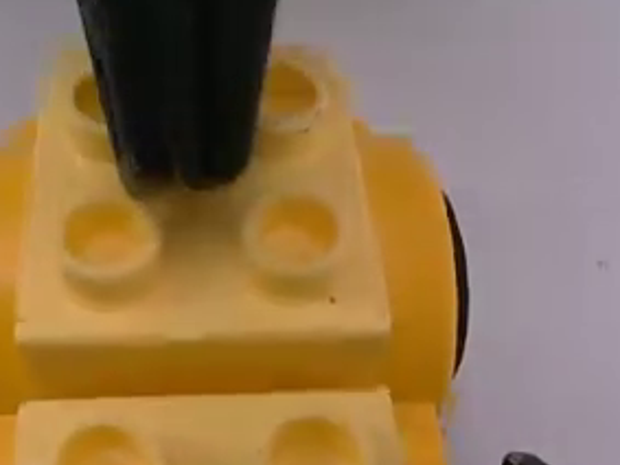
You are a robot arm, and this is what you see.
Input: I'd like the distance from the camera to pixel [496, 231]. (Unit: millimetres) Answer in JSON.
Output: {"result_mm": 138}
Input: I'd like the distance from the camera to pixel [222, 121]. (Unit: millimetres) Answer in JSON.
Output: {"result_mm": 68}
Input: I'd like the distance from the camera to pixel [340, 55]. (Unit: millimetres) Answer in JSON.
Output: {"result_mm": 155}
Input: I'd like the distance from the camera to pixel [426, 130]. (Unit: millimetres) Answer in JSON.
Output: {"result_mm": 148}
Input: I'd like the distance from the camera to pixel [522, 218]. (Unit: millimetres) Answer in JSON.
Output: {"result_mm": 140}
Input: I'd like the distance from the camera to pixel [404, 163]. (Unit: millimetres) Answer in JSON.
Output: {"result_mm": 95}
